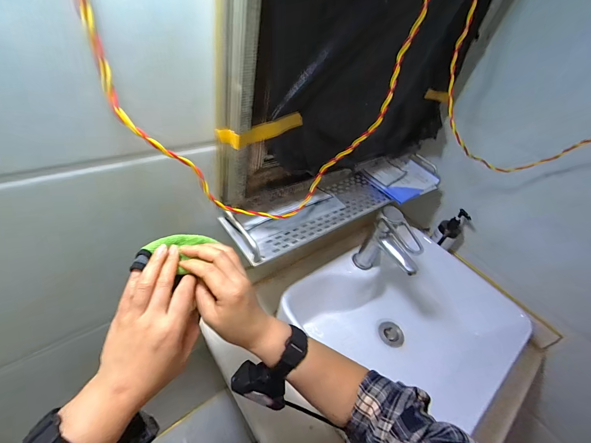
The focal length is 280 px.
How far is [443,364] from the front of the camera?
74.9cm

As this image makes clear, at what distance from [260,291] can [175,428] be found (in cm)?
72.8

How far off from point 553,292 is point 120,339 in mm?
894

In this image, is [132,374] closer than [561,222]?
Yes

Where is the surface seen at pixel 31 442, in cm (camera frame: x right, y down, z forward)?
(-20.5, 17.2, 21.4)

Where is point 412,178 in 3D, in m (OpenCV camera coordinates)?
(0.303, -0.110, 0.715)

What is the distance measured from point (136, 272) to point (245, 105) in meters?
0.224

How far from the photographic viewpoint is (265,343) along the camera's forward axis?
1.046 feet

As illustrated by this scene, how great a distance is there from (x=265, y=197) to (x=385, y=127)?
1.022ft

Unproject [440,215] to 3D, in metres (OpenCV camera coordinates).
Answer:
(0.409, -0.017, 0.780)

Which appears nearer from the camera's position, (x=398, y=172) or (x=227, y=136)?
(x=227, y=136)

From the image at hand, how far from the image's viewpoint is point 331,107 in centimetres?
45.3

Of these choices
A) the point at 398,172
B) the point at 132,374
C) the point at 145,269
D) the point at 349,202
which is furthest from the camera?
the point at 398,172

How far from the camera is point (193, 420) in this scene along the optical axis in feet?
3.349

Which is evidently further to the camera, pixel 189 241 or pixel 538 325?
pixel 538 325

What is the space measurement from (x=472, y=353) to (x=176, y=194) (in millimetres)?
826

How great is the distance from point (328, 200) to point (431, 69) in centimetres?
36.1

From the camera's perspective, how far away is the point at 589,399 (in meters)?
0.670

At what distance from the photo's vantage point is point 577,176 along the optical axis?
0.581m

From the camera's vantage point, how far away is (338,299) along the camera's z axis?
2.083 ft

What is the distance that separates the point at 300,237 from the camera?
0.500m

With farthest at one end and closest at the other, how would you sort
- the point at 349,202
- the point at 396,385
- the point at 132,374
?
the point at 349,202 → the point at 396,385 → the point at 132,374

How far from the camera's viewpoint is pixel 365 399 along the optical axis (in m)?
0.318
